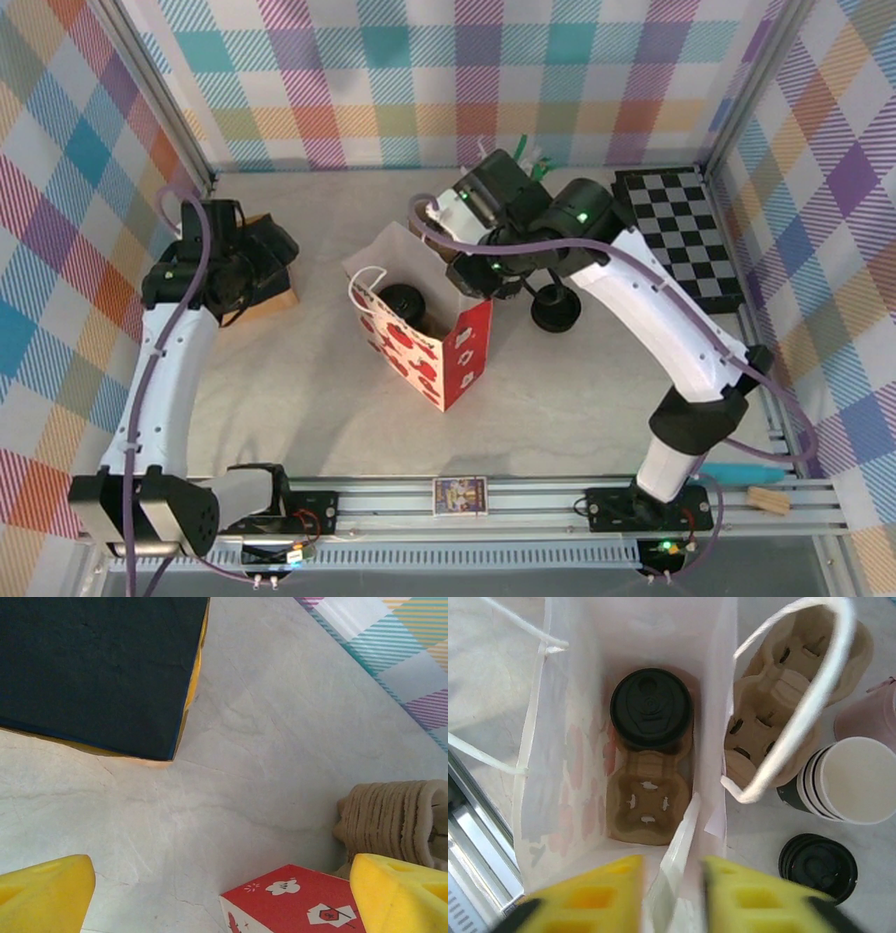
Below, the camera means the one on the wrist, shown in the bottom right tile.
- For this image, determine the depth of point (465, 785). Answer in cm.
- about 41.3 centimeters
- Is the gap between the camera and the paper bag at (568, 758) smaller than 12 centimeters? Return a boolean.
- false
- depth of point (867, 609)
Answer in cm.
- about 45.4 centimeters
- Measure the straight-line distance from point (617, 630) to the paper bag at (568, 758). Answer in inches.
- about 4.9 inches
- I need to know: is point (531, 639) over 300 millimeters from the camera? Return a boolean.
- true
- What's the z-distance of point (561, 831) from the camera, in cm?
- about 20.6 centimeters
